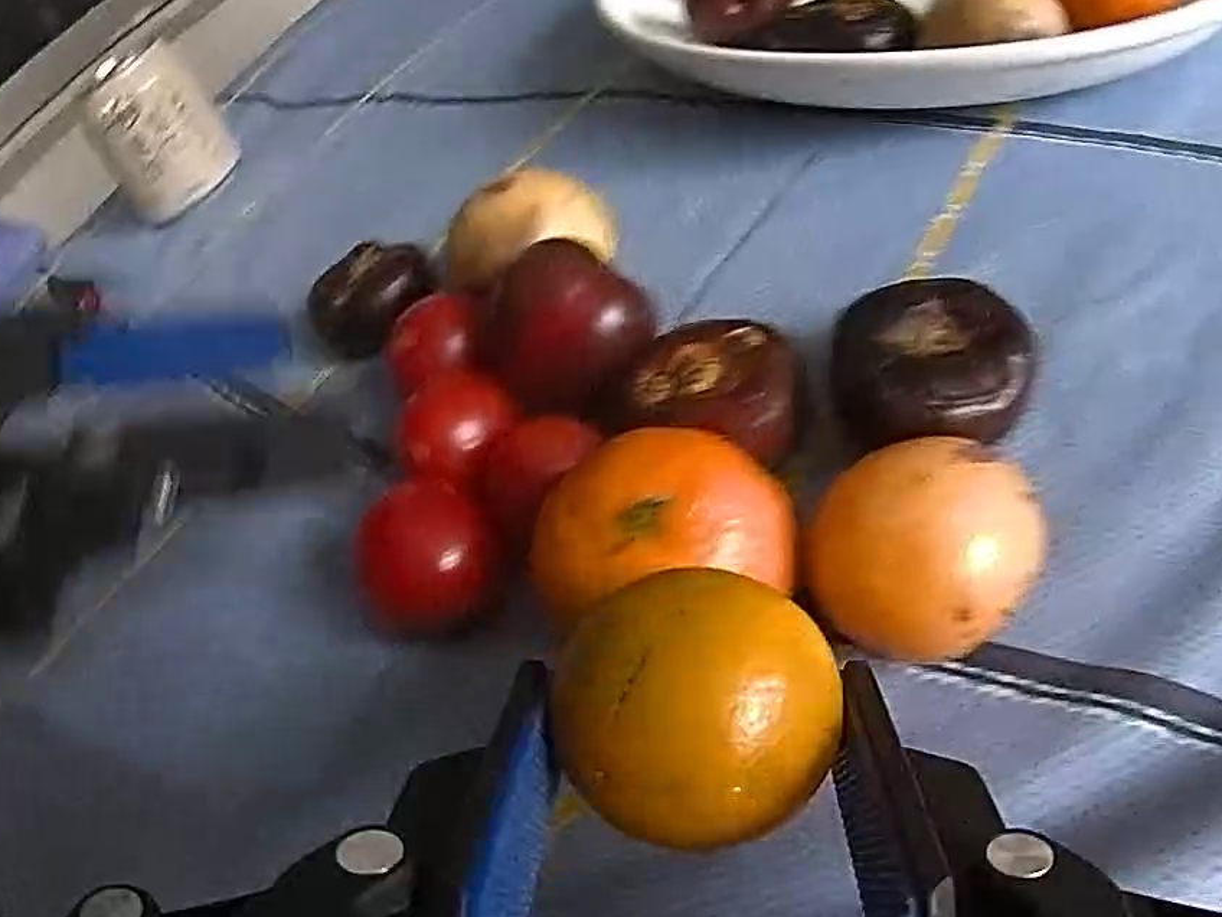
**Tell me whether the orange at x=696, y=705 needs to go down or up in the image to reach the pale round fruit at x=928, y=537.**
up

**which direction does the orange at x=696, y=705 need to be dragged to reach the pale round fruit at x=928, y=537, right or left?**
right

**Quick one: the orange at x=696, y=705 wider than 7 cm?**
no

